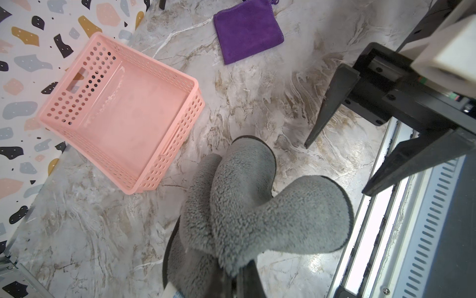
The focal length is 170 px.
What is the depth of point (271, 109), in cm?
39.3
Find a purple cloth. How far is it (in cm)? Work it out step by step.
Position in the image: (248, 31)
Endpoints: (218, 39), (274, 18)
Apparent span = sqrt((274 - 218)**2 + (39 - 18)**2) = 60 px
True span ~ 15.5 cm
Distance from the camera = focal length * true span / apparent span = 170 * 15.5 / 60 = 43.9 cm
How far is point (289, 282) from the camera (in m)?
0.315
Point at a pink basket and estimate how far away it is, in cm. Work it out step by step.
Position in the image: (123, 107)
Endpoints: (66, 72), (178, 148)
Apparent span = sqrt((178 - 66)**2 + (148 - 72)**2) = 135 px
True span ~ 32.8 cm
Distance from the camera = focal length * true span / apparent span = 170 * 32.8 / 135 = 41.3 cm
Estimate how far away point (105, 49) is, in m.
0.439
